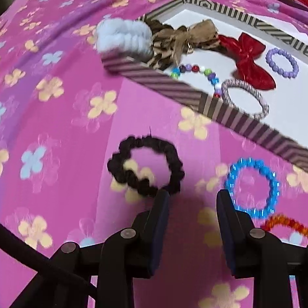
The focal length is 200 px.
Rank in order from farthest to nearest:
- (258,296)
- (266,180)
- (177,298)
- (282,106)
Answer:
(282,106), (266,180), (177,298), (258,296)

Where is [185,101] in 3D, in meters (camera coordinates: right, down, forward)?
(0.034, -0.058, 0.212)

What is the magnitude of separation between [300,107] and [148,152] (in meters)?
0.214

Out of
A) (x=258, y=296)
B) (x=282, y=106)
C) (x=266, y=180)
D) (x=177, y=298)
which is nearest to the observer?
(x=258, y=296)

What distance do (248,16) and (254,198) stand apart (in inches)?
12.10

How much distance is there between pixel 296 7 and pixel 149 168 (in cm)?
63.2

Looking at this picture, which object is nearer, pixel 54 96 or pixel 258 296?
pixel 258 296

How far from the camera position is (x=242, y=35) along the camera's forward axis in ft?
0.805

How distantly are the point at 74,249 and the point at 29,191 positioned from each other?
15.3cm

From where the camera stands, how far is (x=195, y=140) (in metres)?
0.204

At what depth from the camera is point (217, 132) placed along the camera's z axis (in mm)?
207

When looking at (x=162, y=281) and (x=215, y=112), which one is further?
(x=215, y=112)

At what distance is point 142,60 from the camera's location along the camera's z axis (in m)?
0.229

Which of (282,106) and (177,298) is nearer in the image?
(177,298)

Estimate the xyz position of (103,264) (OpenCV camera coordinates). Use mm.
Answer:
(-20, 40, 65)

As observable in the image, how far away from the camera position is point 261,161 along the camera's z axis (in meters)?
0.183

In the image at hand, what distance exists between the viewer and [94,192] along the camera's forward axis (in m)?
0.186

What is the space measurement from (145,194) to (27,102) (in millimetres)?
210

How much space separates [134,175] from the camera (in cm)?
18.2

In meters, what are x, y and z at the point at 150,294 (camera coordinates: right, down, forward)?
(-0.009, 0.122, 0.145)

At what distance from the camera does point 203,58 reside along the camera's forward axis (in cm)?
25.5

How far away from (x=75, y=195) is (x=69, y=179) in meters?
0.018

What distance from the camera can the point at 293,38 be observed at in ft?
0.786
